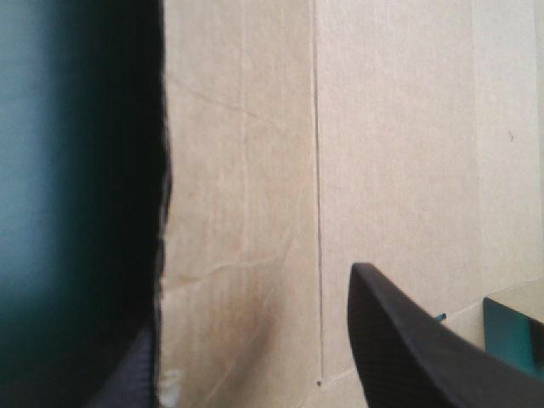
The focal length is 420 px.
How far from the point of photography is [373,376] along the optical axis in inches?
3.84

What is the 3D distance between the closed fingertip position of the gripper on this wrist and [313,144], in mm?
69

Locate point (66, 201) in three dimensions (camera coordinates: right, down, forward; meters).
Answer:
(-0.049, 0.004, 0.103)

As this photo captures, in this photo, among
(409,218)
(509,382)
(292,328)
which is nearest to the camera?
(509,382)

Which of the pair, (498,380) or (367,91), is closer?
(498,380)

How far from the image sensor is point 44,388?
0.063 metres

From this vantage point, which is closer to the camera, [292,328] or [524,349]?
[292,328]

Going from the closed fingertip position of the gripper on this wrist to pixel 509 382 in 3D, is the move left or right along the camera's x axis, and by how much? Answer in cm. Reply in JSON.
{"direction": "right", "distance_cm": 3.5}

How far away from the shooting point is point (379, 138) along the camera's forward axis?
0.660ft

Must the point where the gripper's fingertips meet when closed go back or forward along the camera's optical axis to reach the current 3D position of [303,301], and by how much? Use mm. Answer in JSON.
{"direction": "forward", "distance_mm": 41}

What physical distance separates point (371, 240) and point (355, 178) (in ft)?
0.101

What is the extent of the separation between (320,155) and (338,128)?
1.8 cm

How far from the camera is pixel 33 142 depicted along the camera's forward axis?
0.326 ft

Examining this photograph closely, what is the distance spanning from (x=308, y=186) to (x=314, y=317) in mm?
51

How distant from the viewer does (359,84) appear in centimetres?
19.1

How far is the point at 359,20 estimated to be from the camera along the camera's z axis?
19.3cm

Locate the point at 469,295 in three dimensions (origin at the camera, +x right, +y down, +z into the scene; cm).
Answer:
(12.5, 7.0, 26.3)

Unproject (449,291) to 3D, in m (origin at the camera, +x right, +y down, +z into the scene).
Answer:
(0.104, 0.063, 0.245)

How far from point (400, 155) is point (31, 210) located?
0.169 m

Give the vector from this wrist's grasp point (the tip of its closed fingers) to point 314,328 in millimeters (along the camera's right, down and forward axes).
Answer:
(16, 25, 45)

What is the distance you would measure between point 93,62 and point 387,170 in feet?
0.469

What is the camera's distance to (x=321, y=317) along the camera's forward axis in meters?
0.168

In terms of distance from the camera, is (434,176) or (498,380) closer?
(498,380)

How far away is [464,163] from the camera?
26.5 centimetres

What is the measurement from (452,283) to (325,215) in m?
0.122

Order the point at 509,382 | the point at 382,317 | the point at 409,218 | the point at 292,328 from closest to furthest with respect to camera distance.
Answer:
1. the point at 509,382
2. the point at 382,317
3. the point at 292,328
4. the point at 409,218

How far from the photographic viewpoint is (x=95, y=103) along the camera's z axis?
109 mm
